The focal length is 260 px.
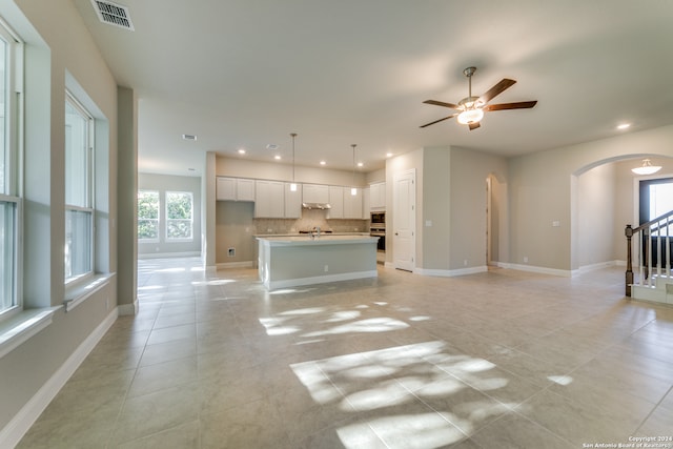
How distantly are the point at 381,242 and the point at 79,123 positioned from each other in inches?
280

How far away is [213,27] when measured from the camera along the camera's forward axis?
2.49 metres

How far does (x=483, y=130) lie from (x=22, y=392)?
6.63 meters

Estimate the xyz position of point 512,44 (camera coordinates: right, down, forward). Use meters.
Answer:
(1.79, -1.83, 2.65)

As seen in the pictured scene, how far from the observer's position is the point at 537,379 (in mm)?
2055

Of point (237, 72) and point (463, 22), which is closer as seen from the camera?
point (463, 22)

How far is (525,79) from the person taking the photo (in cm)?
330

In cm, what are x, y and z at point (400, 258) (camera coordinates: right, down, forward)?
(172, 91, 707)

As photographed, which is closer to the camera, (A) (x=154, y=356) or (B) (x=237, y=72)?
(A) (x=154, y=356)

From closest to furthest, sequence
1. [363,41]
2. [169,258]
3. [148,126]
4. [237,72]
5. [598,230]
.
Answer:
[363,41] → [237,72] → [148,126] → [598,230] → [169,258]

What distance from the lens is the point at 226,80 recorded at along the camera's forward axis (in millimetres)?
3398

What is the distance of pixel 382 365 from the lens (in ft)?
7.42

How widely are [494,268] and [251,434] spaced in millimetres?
7461

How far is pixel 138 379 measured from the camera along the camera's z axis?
2.06 m

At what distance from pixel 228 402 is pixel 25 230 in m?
1.83

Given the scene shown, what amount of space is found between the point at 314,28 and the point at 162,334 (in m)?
3.55

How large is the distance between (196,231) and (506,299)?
9.94m

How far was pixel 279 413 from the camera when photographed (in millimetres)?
1676

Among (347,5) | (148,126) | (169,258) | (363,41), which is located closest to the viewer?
(347,5)

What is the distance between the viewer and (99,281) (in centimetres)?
273

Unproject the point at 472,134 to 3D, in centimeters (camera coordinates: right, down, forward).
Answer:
(280, -186, 538)

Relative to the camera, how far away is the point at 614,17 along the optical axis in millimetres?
2305
